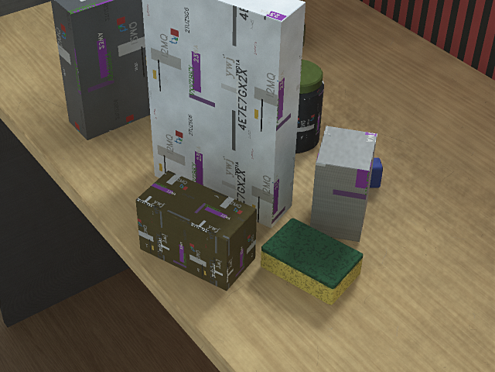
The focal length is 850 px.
Input: camera to the sponge at pixel 312,260 distance pls
Measure in centimetres.
Output: 101.4 cm.
Input: What is the distance between the camera and the box at pixel 227,95 (centimetres)?
Output: 101.3 cm.
Input: Give the depth of pixel 182,249 relative to the camera. Measure in centimetres.
Output: 102.1 cm.
